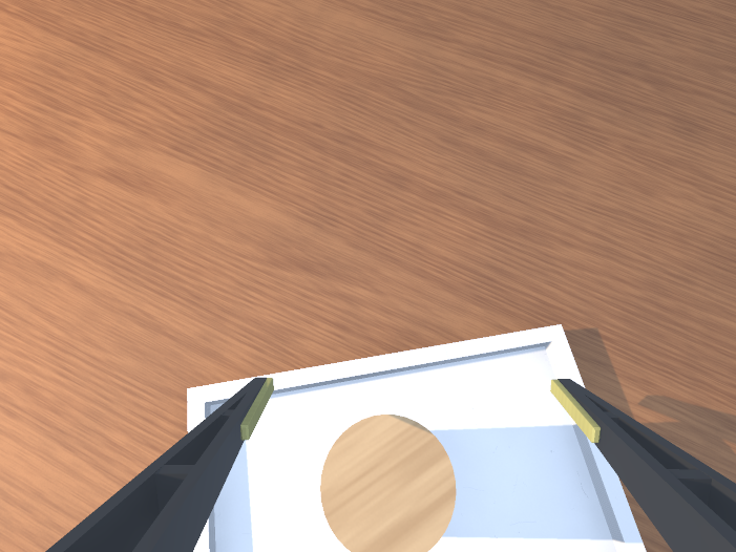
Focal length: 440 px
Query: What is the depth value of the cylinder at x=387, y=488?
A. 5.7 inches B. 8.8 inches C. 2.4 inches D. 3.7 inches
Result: A
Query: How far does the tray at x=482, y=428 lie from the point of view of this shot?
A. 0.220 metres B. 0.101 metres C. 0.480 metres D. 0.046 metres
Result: A
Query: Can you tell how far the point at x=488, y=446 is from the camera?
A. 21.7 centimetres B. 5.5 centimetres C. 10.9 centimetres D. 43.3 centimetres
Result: A
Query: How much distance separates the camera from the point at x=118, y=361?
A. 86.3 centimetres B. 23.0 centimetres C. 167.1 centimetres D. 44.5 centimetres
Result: B
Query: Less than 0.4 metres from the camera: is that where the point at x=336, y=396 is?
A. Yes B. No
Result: A
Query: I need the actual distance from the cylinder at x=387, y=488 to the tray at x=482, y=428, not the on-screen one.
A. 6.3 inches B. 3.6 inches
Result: B
